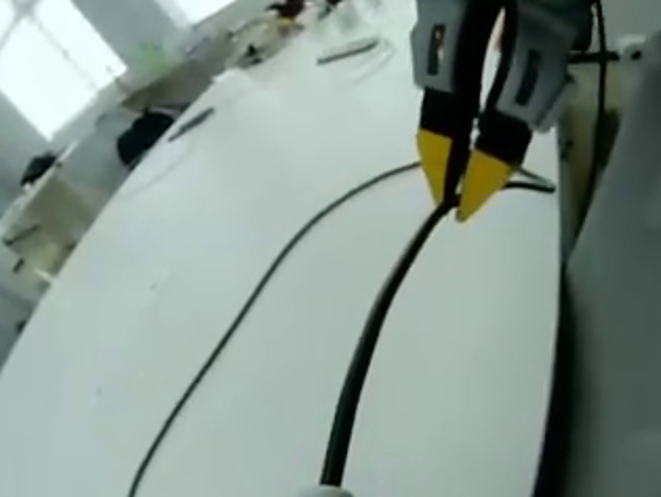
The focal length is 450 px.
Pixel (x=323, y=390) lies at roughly 15.6 in from the camera.
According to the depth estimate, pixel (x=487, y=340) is 13.9 in from the camera.
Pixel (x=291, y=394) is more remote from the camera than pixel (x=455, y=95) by 8.0 in.
